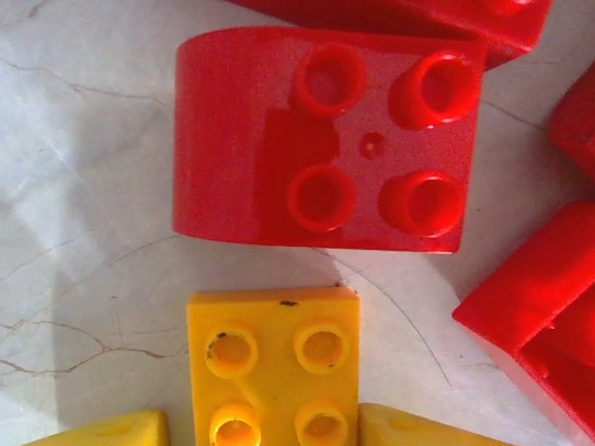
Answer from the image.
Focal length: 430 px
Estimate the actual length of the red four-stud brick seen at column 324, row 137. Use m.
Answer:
0.048
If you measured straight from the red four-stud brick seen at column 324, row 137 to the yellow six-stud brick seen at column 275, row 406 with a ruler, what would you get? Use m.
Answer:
0.048
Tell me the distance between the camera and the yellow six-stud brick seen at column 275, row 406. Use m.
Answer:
0.078
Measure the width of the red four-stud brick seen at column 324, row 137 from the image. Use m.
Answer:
0.030
